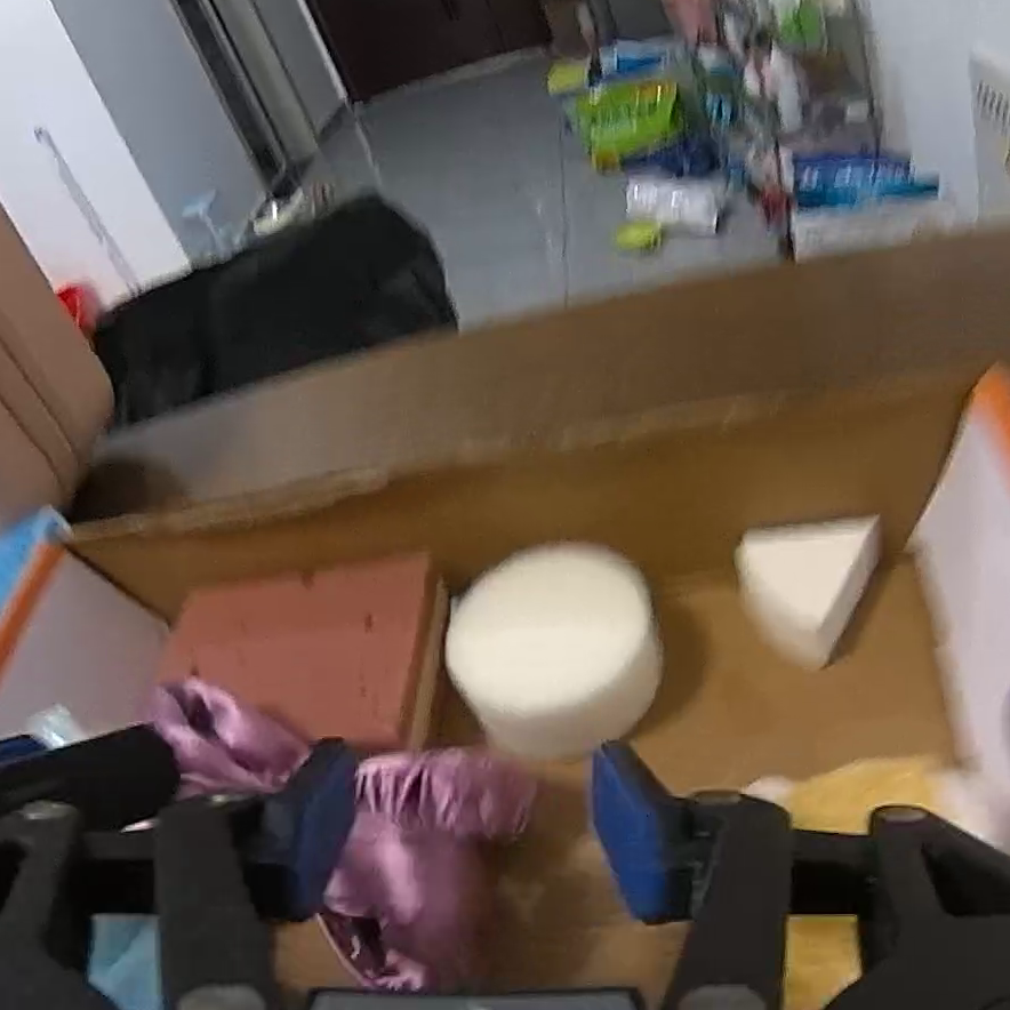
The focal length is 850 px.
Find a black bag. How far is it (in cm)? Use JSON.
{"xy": [269, 306], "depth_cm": 102.3}
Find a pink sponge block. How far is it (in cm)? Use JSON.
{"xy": [314, 649], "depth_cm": 26.5}
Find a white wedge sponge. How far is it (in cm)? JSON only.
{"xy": [811, 580], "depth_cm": 23.5}
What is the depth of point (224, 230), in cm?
278.9
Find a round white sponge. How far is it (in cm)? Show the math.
Location: (554, 649)
Edge pixels: (461, 698), (652, 604)
Size in the image = sqrt((652 - 461)^2 + (698 - 604)^2) = 213 px
Actual size ≈ 6.0 cm
Depth = focal length * actual size / size in the image = 850 * 6.0 / 213 = 23.9 cm
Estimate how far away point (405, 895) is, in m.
0.189
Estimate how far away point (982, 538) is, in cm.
20.1
